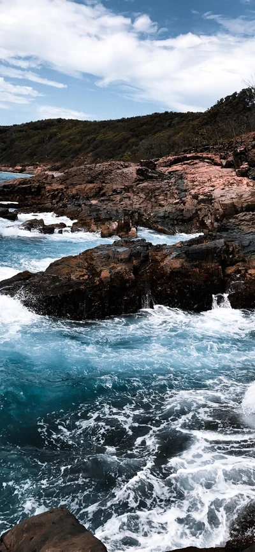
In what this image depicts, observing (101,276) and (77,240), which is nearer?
(101,276)

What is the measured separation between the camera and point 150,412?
25.0ft

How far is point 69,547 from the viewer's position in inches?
130

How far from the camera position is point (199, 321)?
12.3 m

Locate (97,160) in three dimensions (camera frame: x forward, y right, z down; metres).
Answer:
(64.75, -5.09, -19.83)

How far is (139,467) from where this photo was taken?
6.13m

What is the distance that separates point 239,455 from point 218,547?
6.23ft

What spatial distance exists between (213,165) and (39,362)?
105 feet

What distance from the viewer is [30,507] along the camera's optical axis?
17.6ft

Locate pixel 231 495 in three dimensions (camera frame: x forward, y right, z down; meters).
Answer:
(5.45, 1.51, 3.18)

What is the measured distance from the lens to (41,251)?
20500mm

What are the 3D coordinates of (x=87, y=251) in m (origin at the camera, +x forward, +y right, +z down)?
(14.31, -1.54, -0.92)

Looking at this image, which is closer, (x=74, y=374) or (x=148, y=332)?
(x=74, y=374)

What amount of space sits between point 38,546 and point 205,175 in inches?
1298

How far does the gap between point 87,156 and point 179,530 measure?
7298cm

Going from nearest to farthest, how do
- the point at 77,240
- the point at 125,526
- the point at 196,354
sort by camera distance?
the point at 125,526 < the point at 196,354 < the point at 77,240

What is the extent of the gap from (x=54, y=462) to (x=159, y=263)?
8.37 meters

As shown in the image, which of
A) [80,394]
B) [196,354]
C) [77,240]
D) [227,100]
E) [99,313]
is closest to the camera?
[80,394]

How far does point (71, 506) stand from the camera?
5406 millimetres

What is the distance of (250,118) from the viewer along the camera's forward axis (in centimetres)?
5128

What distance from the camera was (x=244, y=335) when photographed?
1128cm

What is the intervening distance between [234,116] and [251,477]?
5788cm
